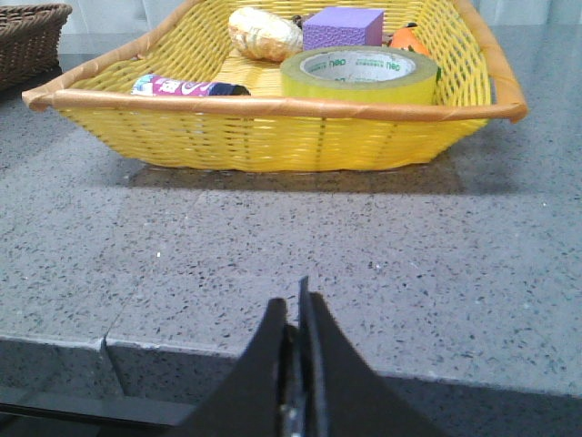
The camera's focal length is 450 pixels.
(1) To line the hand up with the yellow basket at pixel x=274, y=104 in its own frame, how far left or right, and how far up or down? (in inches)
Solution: Left: 0.5 in, up: 1.5 in
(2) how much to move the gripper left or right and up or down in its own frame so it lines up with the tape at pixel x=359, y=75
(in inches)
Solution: Right: 2.1 in, up: 1.7 in
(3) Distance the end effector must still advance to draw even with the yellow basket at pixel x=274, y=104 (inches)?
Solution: Around 6.2 in
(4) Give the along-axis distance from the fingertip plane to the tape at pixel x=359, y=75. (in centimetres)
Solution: Around 28.4 cm
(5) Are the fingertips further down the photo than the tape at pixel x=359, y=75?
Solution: Yes
